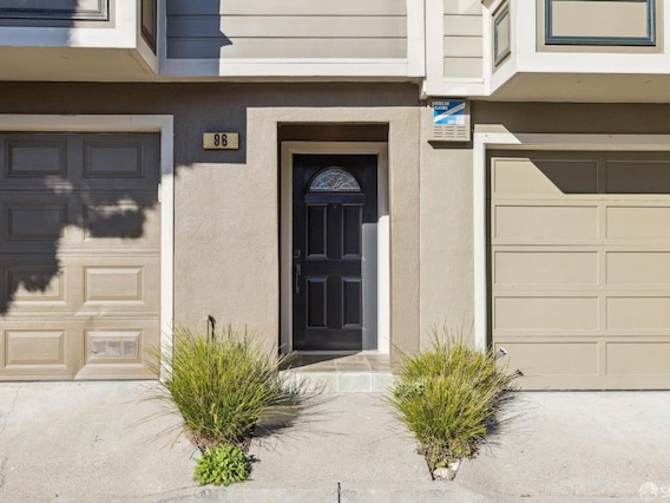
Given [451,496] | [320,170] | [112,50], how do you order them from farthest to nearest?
[320,170]
[112,50]
[451,496]

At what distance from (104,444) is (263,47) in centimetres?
356

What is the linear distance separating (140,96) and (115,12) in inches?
36.0

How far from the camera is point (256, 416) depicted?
3.90 meters

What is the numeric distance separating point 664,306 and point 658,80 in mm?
2124

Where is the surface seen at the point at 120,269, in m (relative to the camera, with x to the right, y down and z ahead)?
(-2.02, 0.17, 5.10)

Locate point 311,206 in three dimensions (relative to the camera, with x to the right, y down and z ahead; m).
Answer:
(-0.26, -0.51, 6.06)

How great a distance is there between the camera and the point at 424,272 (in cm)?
500

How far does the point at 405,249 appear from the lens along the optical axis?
4.99 meters

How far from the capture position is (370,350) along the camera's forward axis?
595 cm

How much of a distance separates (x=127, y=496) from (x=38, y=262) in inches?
105

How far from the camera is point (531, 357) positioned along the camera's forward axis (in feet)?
16.8

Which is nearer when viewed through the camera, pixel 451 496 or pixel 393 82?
pixel 451 496

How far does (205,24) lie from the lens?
4.94m

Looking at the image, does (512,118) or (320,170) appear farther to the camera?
(320,170)

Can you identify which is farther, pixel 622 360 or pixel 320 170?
pixel 320 170

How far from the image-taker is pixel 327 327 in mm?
6052

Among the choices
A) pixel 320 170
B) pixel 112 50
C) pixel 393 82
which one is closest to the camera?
pixel 112 50

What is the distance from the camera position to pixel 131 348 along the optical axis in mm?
5111

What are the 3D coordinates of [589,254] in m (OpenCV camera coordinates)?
(2.43, 0.03, 5.11)

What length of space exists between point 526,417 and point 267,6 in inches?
167

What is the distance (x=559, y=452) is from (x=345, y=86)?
354 cm

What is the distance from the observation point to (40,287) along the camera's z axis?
5077mm
